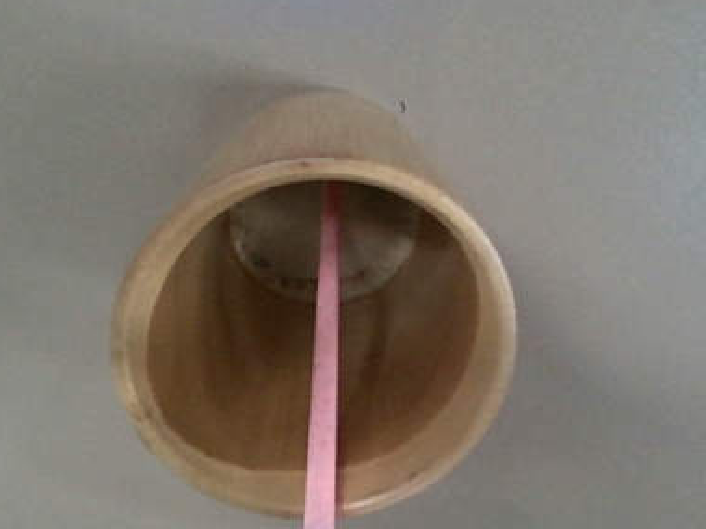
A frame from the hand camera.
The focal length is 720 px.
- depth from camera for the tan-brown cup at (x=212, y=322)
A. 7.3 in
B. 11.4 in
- A
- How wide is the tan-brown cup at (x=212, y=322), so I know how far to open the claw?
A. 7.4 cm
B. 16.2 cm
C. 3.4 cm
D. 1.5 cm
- A
